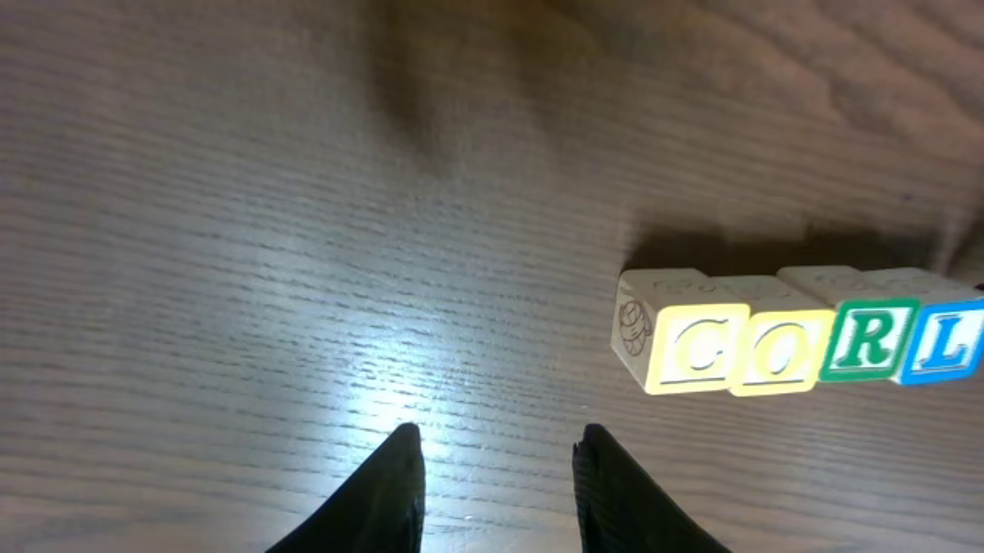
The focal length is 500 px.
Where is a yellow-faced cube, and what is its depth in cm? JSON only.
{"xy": [784, 340], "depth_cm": 15.4}
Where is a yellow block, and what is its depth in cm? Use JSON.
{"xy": [698, 329], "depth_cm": 14.7}
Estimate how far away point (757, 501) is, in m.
0.22
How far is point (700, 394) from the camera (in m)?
0.20
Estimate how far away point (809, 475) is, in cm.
22.2
